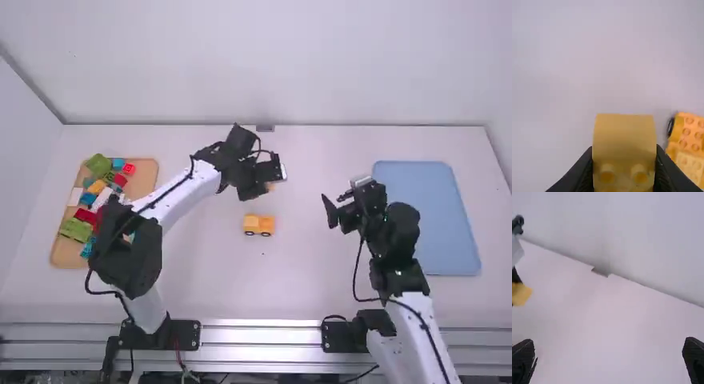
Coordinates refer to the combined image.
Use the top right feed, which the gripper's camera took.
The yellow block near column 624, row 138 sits 79 mm from the camera.
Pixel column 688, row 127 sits 193 mm from the camera.
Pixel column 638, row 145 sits 77 mm from the camera.
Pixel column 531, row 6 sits 306 mm from the camera.
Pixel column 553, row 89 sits 276 mm from the camera.
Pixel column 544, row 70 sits 285 mm from the camera.
